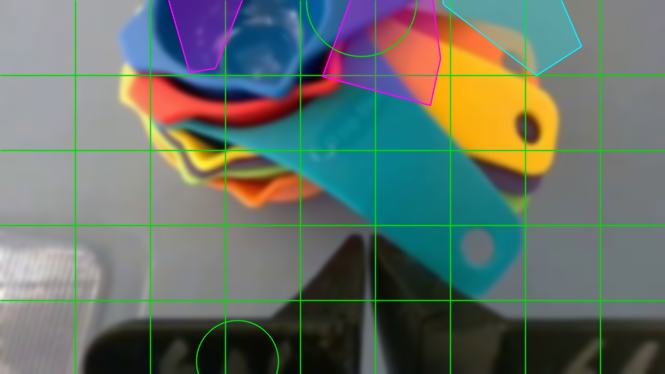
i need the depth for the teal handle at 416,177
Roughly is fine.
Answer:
3 in
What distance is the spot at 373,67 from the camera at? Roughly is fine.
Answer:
3 in
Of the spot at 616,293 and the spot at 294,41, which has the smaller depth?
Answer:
The spot at 294,41
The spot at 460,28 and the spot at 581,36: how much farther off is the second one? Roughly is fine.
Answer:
2 in
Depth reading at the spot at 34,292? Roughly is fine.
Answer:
6 in
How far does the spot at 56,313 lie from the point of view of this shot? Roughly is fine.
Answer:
6 in
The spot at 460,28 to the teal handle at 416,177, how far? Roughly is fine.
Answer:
2 in
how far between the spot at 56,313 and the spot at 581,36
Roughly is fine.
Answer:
11 in
